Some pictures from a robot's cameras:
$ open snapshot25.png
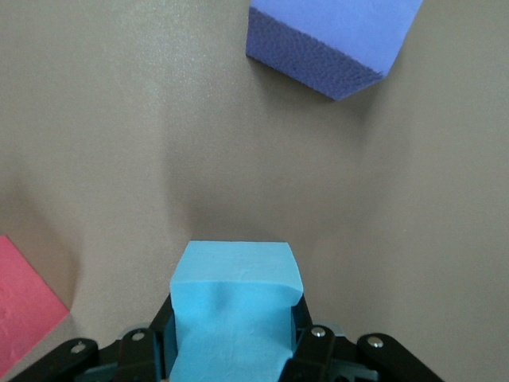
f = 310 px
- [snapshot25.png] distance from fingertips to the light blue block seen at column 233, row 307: 0.038 meters
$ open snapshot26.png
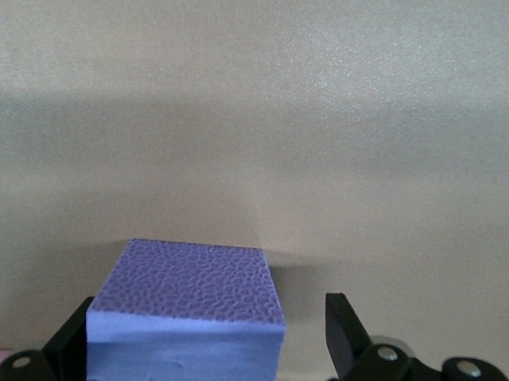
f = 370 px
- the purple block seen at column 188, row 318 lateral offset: left 0.006 meters
